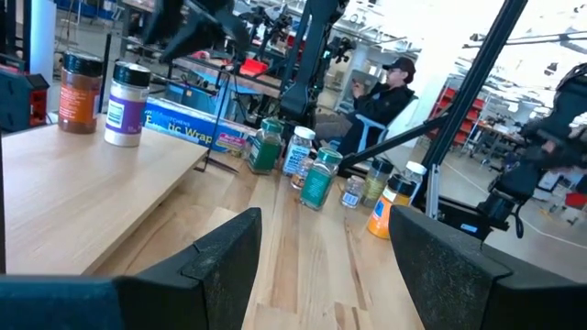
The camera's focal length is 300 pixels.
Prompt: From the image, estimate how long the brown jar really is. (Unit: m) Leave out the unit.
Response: 0.107

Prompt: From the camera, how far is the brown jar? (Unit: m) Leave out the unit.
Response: 0.379

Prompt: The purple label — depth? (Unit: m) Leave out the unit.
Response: 0.405

